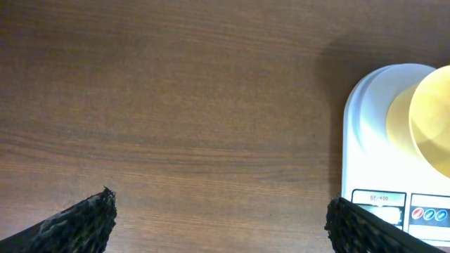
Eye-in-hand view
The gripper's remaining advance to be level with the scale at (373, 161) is 6.1 in.
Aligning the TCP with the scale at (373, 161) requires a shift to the right.
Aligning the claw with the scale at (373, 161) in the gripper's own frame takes 7.0 in to the right and 3.4 in down.
